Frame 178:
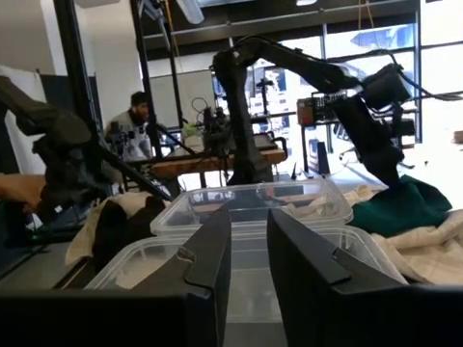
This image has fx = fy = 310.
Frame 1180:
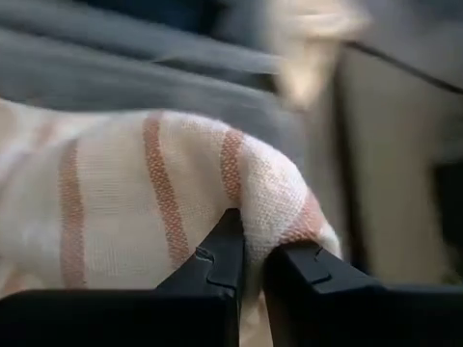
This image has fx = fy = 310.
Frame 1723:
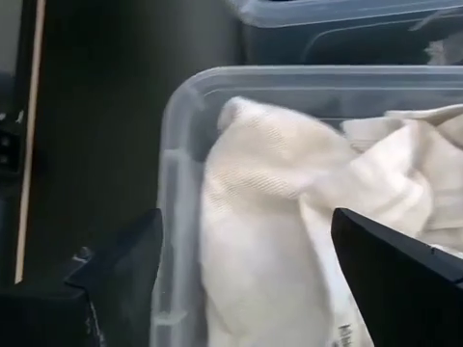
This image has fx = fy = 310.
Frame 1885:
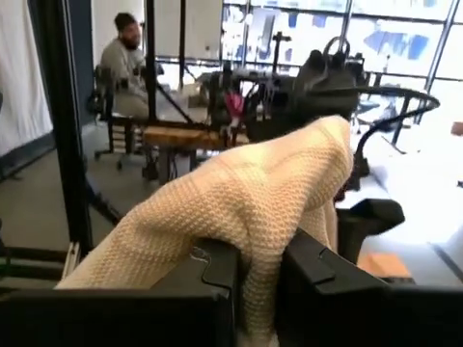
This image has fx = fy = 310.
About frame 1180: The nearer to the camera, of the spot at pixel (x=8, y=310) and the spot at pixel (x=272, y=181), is the spot at pixel (x=8, y=310).
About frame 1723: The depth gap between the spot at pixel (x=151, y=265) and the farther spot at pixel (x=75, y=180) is 25.9 cm.
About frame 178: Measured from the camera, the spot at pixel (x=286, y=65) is 66.1 cm away.
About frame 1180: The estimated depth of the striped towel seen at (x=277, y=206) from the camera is 8.6 cm.
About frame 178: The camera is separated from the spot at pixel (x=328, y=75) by 61.5 cm.
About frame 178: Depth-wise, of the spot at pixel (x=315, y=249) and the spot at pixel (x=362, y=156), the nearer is the spot at pixel (x=315, y=249).
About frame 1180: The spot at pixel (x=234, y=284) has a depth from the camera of 6.1 cm.
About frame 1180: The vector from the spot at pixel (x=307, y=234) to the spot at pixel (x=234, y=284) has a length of 2.8 cm.
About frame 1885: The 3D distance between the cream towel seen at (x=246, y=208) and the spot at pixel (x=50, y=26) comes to 53.3 cm.
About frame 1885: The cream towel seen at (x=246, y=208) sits 7.9 cm from the camera.
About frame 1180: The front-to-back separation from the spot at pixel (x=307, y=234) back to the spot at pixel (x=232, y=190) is 2.4 cm.
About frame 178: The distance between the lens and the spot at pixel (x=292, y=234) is 8.3 cm.
